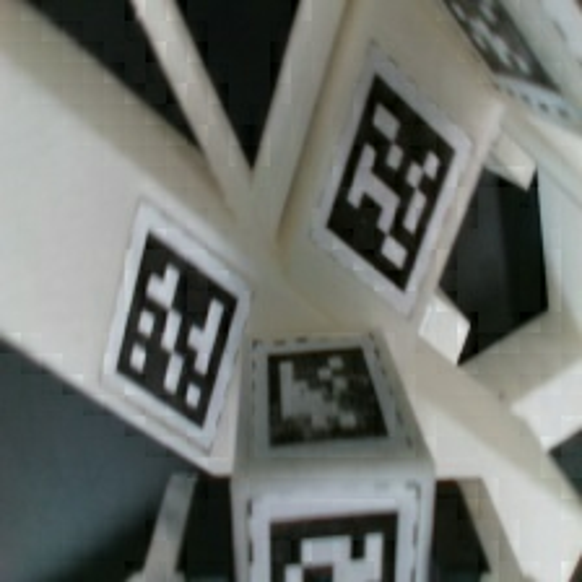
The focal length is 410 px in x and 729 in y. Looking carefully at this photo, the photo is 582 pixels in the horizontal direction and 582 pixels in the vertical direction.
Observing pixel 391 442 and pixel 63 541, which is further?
pixel 63 541

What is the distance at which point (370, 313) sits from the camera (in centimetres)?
9.6

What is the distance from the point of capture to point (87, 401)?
19.8 centimetres

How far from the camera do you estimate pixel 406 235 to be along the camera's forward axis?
0.09 m

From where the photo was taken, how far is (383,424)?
0.216 feet

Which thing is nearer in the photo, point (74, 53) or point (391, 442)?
point (391, 442)

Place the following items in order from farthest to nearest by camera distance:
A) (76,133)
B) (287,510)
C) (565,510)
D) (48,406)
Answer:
(48,406) > (565,510) > (76,133) > (287,510)

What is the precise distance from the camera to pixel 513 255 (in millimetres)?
208

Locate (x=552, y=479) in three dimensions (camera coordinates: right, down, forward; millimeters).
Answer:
(72, 30, 115)

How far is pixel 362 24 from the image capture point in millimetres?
83

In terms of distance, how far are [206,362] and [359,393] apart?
39 millimetres

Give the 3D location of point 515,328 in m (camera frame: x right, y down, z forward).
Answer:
(0.117, 0.013, 0.218)

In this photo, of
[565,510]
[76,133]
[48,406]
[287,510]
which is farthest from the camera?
[48,406]

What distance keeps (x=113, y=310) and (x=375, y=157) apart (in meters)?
0.06

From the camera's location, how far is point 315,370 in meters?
0.07

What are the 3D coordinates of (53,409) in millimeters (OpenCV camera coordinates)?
(-116, 33, 197)

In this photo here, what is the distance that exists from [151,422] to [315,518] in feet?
0.17

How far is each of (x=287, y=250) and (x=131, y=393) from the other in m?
0.04

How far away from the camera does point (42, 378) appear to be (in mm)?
194

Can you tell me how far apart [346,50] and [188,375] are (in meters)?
0.05

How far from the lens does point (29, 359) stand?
0.628ft

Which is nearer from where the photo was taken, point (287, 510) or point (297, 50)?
point (287, 510)

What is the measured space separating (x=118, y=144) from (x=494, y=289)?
0.619 ft
